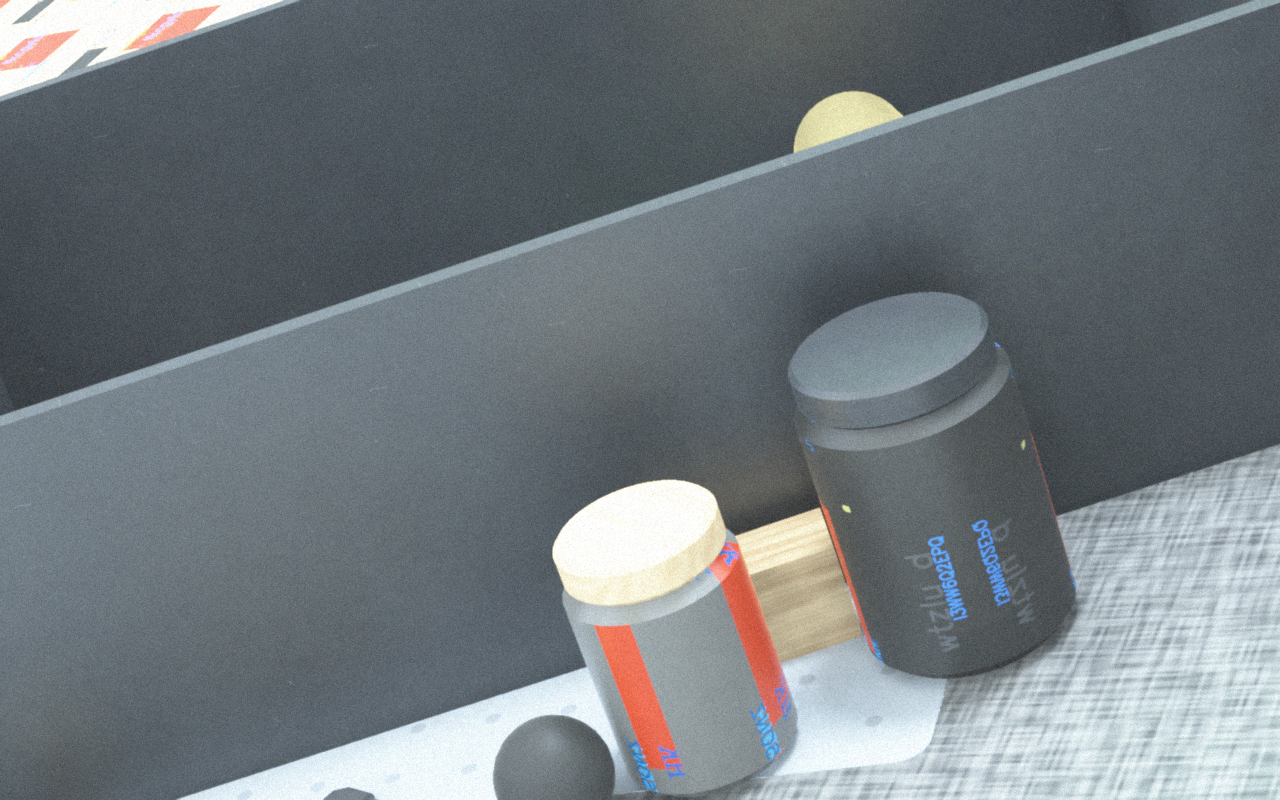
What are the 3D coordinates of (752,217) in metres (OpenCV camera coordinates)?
(0.040, -0.065, 1.099)

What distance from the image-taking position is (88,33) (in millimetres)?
5434

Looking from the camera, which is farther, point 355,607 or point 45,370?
point 45,370

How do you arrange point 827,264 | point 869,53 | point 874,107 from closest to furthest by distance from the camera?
1. point 827,264
2. point 874,107
3. point 869,53

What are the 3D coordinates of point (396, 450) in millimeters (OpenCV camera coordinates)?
(-89, 19, 1125)

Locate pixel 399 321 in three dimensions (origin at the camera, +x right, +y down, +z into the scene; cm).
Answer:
(-8.6, -2.8, 110.4)

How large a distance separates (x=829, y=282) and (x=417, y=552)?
0.604 feet

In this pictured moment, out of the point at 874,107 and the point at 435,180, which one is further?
the point at 435,180

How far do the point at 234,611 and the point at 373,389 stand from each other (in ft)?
0.344

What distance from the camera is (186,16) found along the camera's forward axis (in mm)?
5336

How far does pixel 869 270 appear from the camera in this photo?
3.646 ft

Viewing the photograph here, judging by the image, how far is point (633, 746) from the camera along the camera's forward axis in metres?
1.063

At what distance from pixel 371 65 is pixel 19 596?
16.50 inches

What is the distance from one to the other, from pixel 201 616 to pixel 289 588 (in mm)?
35

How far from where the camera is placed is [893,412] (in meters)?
1.032

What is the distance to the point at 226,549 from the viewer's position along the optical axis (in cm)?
113.7

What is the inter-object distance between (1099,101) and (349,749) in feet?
1.224

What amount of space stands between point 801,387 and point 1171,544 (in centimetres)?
16.4

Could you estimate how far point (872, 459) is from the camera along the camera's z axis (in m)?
1.040

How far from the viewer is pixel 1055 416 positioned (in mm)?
1143

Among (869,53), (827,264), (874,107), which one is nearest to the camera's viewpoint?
(827,264)

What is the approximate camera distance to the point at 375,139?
148.7 centimetres
